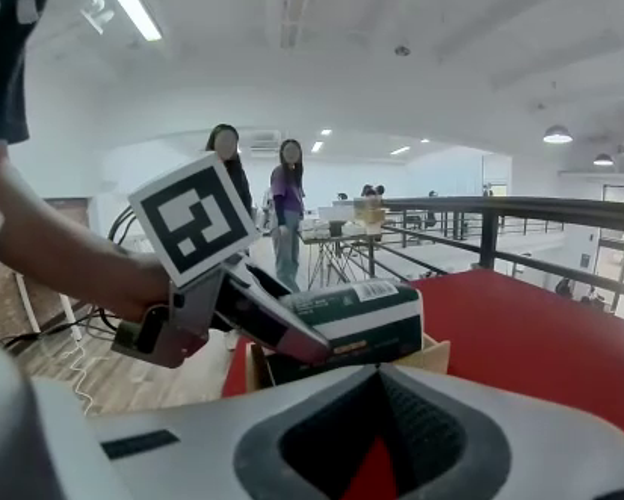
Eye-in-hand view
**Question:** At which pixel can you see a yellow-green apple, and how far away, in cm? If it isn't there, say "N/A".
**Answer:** N/A

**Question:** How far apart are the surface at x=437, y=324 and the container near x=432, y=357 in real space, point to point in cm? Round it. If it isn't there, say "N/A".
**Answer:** I get 23 centimeters.

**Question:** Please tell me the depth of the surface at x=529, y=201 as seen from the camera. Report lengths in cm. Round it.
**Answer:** The depth is 54 centimeters.

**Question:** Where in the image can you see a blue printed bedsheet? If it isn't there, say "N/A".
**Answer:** N/A

